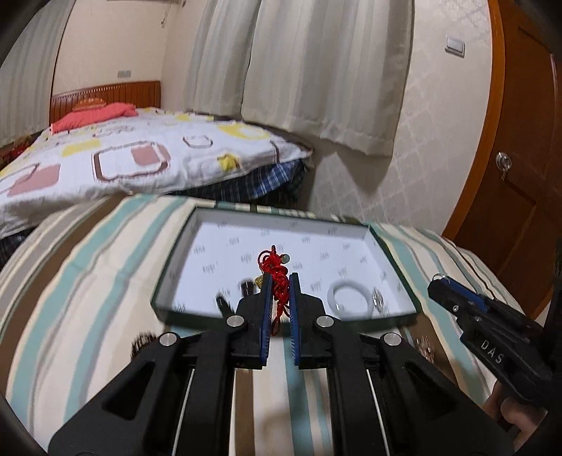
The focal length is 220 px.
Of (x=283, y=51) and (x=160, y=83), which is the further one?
(x=160, y=83)

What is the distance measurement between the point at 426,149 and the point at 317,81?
53.6 centimetres

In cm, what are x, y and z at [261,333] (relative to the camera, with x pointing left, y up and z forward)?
(0.7, -3.9, 7.2)

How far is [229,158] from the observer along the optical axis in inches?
28.38

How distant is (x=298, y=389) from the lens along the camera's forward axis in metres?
0.164

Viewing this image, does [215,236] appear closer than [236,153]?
Yes

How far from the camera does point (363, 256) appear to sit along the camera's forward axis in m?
0.368

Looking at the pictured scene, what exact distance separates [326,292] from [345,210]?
0.786 metres

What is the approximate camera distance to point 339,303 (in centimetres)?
26.9

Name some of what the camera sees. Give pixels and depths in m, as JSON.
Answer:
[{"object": "green box", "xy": [164, 301], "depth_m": 0.210}, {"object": "red knot charm", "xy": [277, 270], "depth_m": 0.124}]

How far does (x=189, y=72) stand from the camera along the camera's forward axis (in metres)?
1.261

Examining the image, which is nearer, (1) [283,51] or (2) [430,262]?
(2) [430,262]

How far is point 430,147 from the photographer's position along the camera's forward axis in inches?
26.05

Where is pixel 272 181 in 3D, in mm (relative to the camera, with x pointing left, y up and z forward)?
(37, 181, 859)

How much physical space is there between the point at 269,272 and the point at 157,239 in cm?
26.7

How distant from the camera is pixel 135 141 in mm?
623

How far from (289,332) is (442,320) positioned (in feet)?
0.834

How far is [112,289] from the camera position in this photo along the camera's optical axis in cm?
20.6
